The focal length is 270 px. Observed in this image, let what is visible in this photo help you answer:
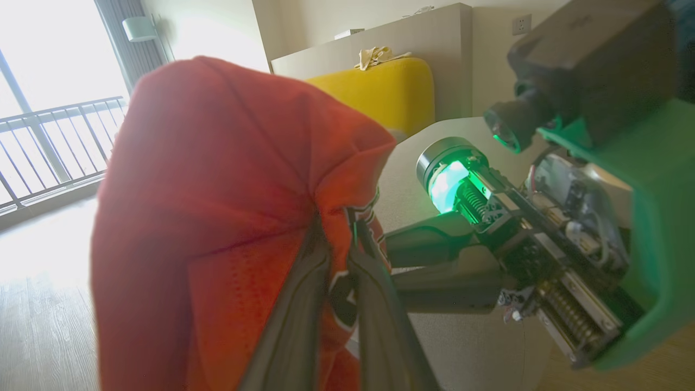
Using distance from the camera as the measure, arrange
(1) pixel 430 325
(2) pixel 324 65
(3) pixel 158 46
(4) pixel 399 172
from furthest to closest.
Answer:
(3) pixel 158 46, (2) pixel 324 65, (4) pixel 399 172, (1) pixel 430 325

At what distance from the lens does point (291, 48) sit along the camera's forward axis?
89.70 inches

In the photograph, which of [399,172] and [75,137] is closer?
[399,172]

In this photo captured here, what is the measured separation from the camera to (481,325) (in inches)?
14.41

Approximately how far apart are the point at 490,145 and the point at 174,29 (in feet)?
10.979

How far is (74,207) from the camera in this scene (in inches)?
93.50

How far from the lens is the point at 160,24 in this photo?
2.820 meters

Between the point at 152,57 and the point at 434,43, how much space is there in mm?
3205

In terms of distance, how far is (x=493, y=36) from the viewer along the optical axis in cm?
132.1

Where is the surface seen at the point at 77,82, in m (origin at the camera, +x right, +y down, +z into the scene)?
(-2.803, -1.104, 2.651)

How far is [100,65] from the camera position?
276.9cm

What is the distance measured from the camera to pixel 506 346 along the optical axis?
0.363 m

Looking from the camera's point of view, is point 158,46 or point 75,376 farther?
point 158,46

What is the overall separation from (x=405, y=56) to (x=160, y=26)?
2.968m

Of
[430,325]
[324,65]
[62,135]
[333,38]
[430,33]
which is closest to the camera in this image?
[430,325]

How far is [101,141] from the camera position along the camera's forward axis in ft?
9.349

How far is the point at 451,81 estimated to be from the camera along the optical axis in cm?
136.9

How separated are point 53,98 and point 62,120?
0.226 meters

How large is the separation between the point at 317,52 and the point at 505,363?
1.873 m

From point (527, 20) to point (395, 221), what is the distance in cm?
135.2

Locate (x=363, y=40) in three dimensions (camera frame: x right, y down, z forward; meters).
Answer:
(0.109, -0.871, 1.564)

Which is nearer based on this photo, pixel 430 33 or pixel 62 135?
pixel 430 33

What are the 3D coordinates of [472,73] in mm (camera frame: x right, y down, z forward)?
(697, -626, 1436)
